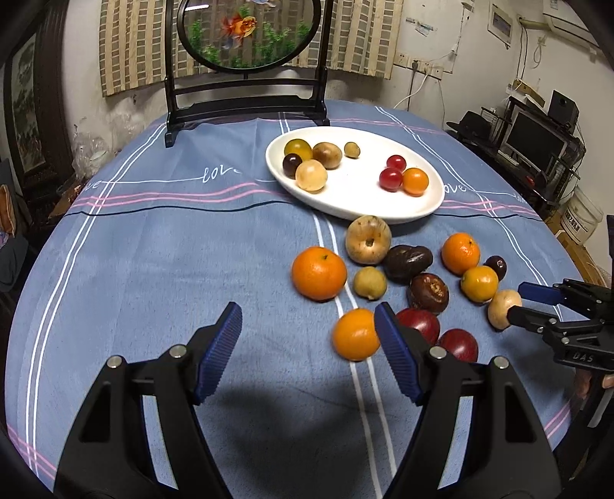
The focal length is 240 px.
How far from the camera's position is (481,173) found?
1.352 ft

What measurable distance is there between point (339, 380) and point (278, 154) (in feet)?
0.945

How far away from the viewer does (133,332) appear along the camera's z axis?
14.6 centimetres

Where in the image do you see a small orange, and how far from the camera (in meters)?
(355, 334), 0.144 meters

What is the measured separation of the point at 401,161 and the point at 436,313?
245mm

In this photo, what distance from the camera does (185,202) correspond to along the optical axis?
10.17 inches

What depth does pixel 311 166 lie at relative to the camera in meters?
0.269

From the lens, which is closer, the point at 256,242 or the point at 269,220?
the point at 256,242

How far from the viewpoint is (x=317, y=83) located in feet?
1.494

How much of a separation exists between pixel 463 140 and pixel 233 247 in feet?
4.817

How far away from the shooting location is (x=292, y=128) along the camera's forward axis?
471mm

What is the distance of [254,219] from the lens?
250 millimetres

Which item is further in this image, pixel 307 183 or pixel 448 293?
pixel 307 183

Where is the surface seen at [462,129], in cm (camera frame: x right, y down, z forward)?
(88.6, -64.7, 101.5)

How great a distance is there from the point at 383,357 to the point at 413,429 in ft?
0.213

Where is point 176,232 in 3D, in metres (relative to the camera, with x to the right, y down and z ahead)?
(-0.139, -0.011, 0.224)

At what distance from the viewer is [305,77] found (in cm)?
94.7

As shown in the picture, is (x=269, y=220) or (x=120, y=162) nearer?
(x=269, y=220)
